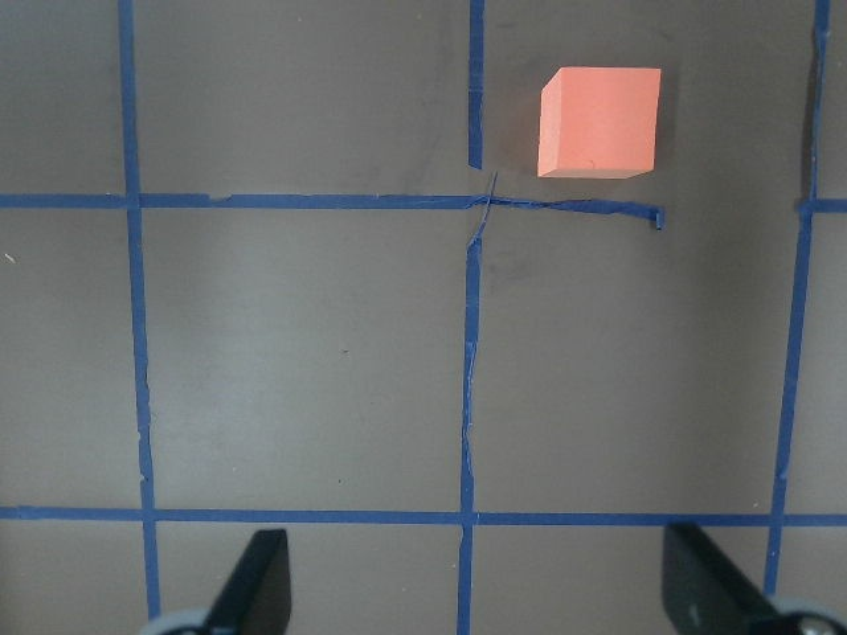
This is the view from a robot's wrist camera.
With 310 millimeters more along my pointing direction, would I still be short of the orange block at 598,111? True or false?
False
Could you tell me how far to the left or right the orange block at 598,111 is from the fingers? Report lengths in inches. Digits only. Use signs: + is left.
-3.6
